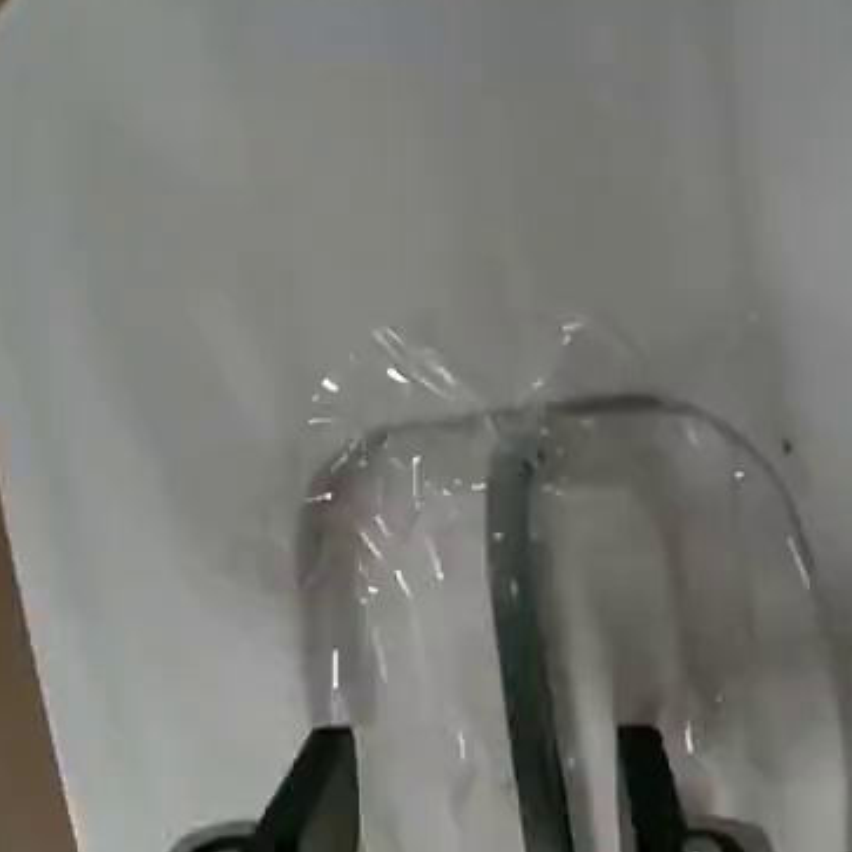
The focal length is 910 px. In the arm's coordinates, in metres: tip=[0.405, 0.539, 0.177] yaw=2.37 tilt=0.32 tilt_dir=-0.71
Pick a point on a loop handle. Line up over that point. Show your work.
Loop handle: at (533, 724)
Where the gripper would land: (532, 708)
Offset right in the picture ≈ 0.001 m
Offset up in the picture ≈ -0.004 m
Picture right, in the arm's axes = (cos(yaw), sin(yaw)) = (cos(2.37), sin(2.37)) = (-0.717, 0.697)
Picture up, in the arm's axes = (-sin(yaw), cos(yaw)) = (-0.697, -0.717)
Move = offset right × picture right + offset up × picture up = 0.001 × (-0.717, 0.697) + (-0.004) × (-0.697, -0.717) = (0.002, 0.004) m
New position = tip + move = (0.405, 0.539) + (0.002, 0.004) = (0.407, 0.543) m
Distance to move = √(0.002² + 0.004²) = 0.004 m
Lined up before the move (within 0.02 m)? 0.004 < 0.02, so yes
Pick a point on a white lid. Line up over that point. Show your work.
White lid: at (188, 395)
Where the gripper would land: (532, 708)
Offset right in the picture ≈ -0.078 m
Offset up in the picture ≈ 0.059 m
Picture right, in the arm's axes = (cos(yaw), sin(yaw)) = (cos(2.37), sin(2.37)) = (-0.717, 0.697)
Picture up, in the arm's axes = (-sin(yaw), cos(yaw)) = (-0.697, -0.717)
Move = offset right × picture right + offset up × picture up = -0.078 × (-0.717, 0.697) + 0.059 × (-0.697, -0.717) = (0.015, -0.097) m
New position = tip + move = (0.405, 0.539) + (0.015, -0.097) = (0.420, 0.442) m
Distance to move = √(0.015² + (-0.097)²) = 0.098 m
Lined up before the move (within 0.02 m)? 0.098 ≥ 0.02, so no
